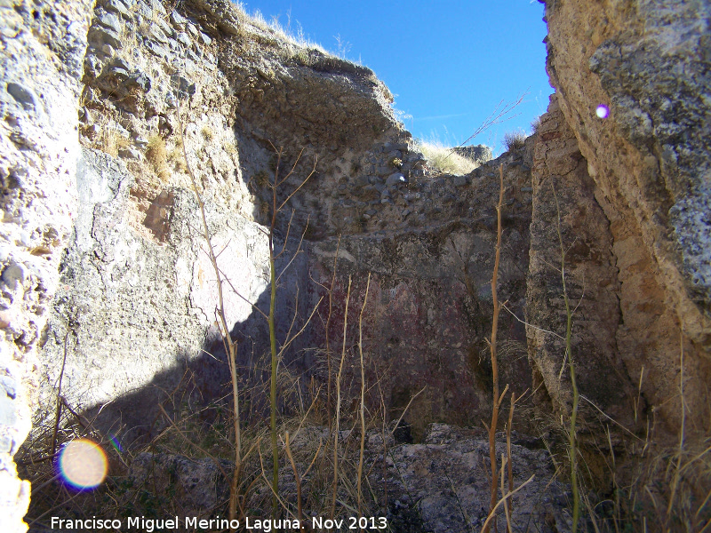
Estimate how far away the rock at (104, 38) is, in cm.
327.1
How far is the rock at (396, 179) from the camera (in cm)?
504.5
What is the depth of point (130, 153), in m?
3.285
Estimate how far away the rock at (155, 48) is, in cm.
374.6
